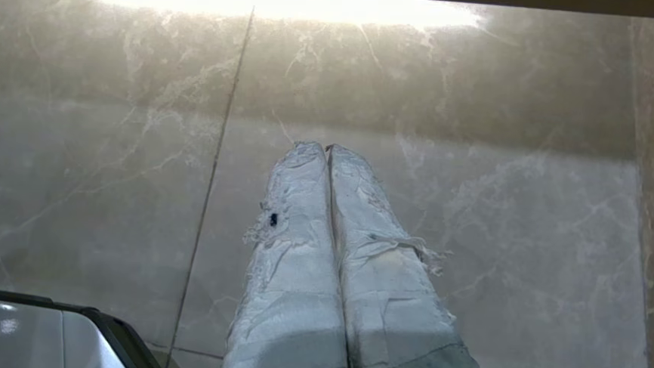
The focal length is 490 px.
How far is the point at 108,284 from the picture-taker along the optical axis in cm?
54.4

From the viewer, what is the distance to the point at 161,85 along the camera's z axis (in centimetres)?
62.7

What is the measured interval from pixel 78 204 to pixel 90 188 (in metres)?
0.02

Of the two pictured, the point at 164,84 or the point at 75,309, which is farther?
the point at 164,84

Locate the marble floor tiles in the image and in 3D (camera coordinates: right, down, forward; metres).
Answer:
(47,163), at (-0.365, -0.027, 0.608)

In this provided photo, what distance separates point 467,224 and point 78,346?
421 mm

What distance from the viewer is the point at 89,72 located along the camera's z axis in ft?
2.13

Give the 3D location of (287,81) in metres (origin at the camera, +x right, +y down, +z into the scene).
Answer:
(-0.050, -0.127, 0.609)

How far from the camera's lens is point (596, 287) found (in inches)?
21.87

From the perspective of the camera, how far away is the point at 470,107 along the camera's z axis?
24.40 inches

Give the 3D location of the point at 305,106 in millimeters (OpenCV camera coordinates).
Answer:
(-27, -95, 597)

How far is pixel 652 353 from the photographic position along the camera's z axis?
0.53 m

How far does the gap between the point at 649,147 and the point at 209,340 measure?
21.92 inches

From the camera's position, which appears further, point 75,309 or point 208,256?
point 208,256

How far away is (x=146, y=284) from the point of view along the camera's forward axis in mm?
540

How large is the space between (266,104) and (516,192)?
1.037ft

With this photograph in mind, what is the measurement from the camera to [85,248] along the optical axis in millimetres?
562
